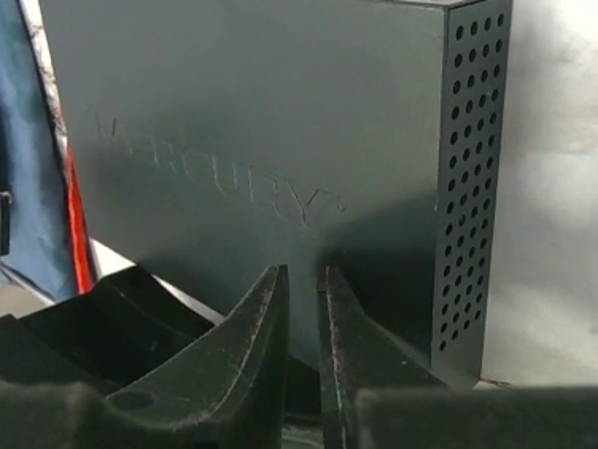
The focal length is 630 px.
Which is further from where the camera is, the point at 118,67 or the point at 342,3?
the point at 118,67

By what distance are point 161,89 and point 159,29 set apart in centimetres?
1.7

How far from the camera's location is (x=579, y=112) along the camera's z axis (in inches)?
4.70

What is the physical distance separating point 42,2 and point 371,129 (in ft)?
0.44

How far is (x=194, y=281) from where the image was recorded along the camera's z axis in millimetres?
201

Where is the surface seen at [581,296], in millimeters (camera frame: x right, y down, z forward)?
(62, 16, 134)

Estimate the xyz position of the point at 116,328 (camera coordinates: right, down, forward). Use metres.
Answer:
(-0.062, 0.035, 0.216)

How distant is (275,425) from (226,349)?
3.1 centimetres

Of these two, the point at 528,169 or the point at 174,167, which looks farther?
the point at 174,167

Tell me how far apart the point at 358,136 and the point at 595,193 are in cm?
4.9

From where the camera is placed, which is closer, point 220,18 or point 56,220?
point 220,18

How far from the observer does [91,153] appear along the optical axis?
217 millimetres

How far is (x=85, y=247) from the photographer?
316mm

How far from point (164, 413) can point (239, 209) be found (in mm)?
102

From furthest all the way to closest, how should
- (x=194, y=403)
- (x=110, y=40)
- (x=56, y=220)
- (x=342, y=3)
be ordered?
1. (x=56, y=220)
2. (x=110, y=40)
3. (x=342, y=3)
4. (x=194, y=403)

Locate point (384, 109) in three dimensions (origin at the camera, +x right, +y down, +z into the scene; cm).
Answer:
(1.7, -2.3, 12.1)

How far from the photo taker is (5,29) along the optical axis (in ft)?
0.90

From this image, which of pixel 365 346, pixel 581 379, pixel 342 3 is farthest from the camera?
pixel 581 379

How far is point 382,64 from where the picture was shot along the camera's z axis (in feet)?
0.39

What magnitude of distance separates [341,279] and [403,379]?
0.05 m

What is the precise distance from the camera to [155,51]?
0.17m

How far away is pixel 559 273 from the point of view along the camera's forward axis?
0.14 m

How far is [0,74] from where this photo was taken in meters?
0.29
